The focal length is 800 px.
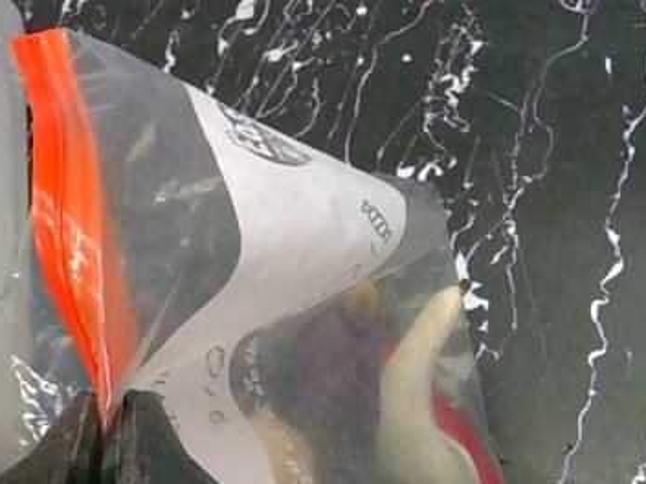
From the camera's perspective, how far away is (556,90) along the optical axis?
44.0cm

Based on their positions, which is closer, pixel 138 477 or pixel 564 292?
pixel 138 477

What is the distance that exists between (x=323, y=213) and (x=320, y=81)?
0.339 m

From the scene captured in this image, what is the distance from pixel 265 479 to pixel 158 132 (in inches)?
2.93

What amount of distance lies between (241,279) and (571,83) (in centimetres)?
33.6

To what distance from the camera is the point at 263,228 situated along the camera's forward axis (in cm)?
14.8

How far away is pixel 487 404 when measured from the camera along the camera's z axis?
0.381 m

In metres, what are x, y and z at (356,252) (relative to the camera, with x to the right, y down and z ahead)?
(0.006, 0.002, 0.167)

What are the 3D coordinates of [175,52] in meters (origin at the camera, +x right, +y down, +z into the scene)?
(-0.100, -0.127, 0.536)

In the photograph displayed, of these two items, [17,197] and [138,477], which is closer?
[138,477]

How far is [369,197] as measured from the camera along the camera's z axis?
17.3cm

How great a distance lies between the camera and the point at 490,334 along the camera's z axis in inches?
15.55

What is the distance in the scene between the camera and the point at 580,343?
38.3 centimetres

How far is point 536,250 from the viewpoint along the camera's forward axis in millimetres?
407

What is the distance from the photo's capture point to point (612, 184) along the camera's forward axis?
1.347ft

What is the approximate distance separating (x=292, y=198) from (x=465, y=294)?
26.2 cm

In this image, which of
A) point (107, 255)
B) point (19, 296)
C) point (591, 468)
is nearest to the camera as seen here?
point (107, 255)

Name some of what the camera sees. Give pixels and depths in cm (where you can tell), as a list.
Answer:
- zipper (70, 217): 12.9 cm
- zip-top bag (254, 235): 14.6 cm
- purple eggplant (327, 373)
